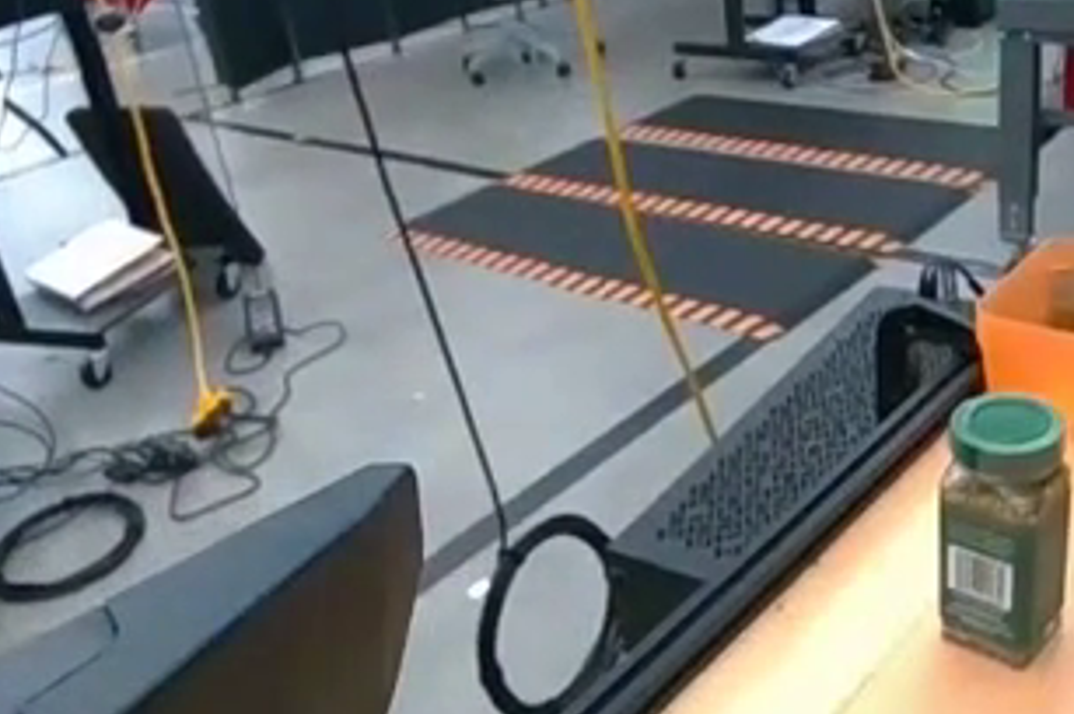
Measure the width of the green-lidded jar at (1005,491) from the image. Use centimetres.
5.0 centimetres
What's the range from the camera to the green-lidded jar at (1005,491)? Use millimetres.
445 millimetres
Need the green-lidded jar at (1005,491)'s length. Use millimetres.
113 millimetres
